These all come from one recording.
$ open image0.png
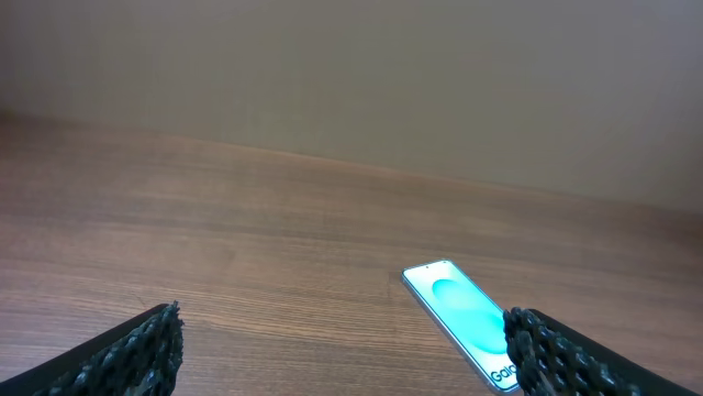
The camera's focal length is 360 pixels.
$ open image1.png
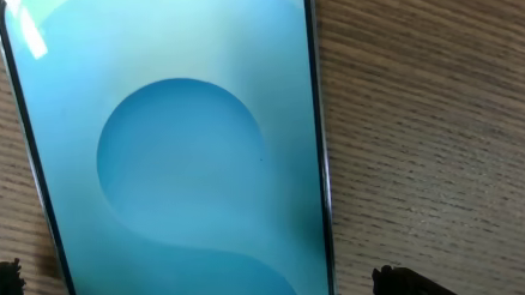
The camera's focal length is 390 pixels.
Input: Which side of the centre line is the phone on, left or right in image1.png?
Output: left
